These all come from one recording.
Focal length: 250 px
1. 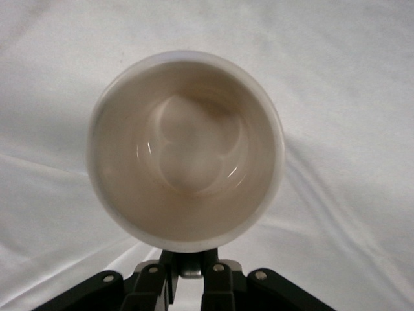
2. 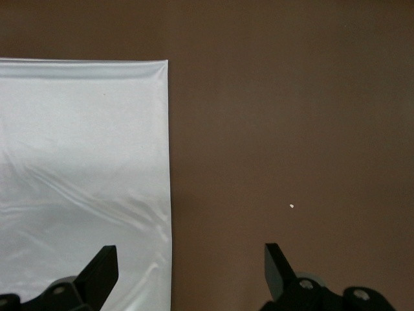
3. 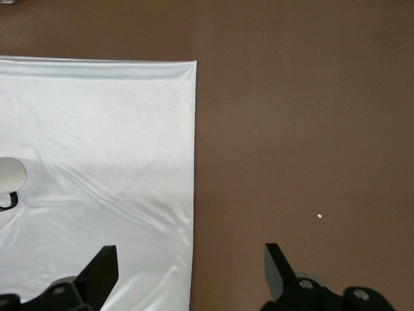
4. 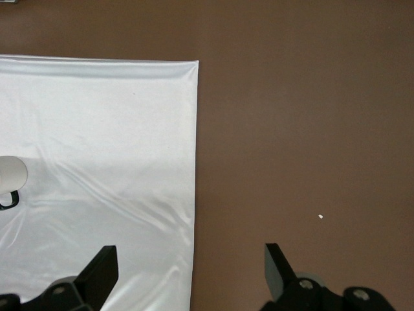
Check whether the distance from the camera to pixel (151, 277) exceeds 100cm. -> no
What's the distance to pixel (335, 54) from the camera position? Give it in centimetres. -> 56.7cm
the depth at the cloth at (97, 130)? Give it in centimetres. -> 59.9cm
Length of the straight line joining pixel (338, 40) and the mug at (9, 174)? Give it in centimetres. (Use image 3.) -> 80.9cm
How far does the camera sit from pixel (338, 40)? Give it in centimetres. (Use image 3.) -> 56.6cm
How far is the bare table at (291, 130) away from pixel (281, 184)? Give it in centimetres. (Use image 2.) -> 12.8cm
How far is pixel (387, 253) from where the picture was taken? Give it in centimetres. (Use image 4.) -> 59.4cm
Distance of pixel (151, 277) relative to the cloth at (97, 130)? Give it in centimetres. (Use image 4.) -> 38.5cm
